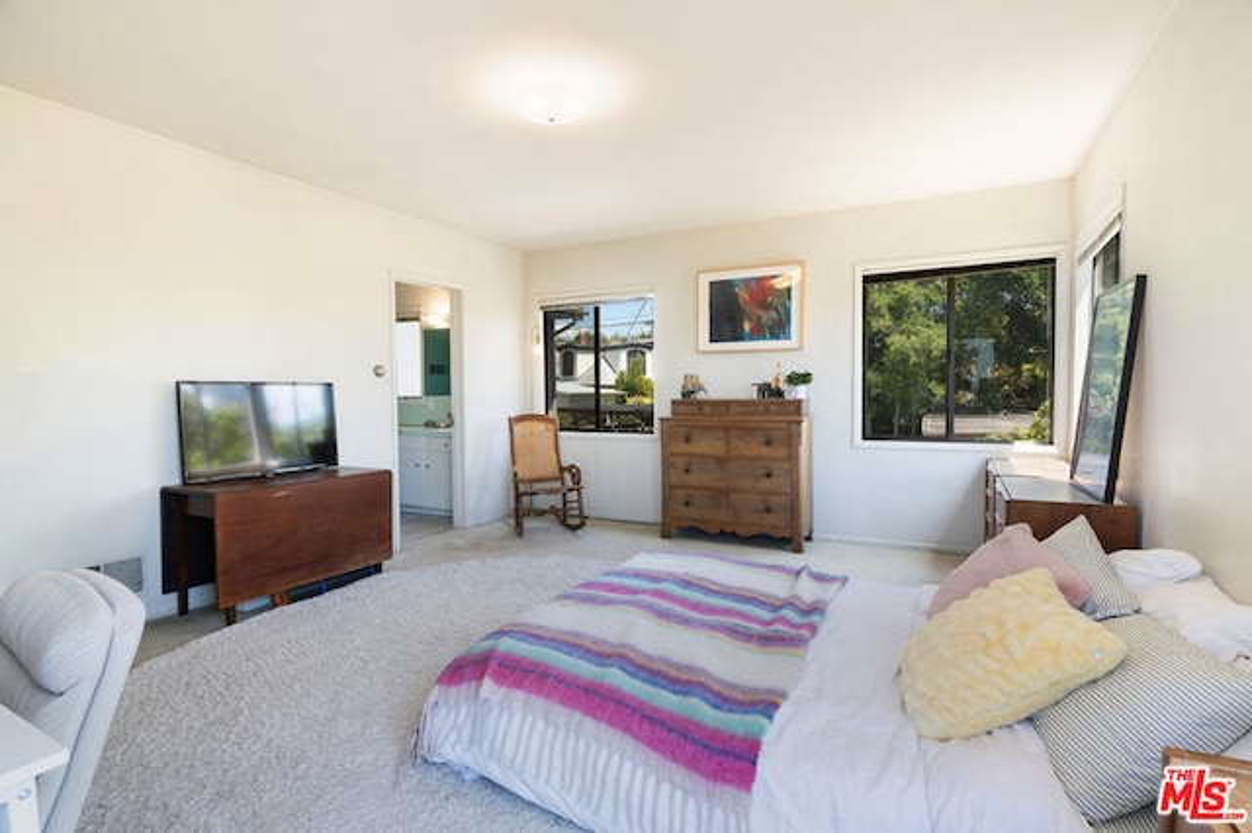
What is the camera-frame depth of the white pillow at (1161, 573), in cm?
182.3
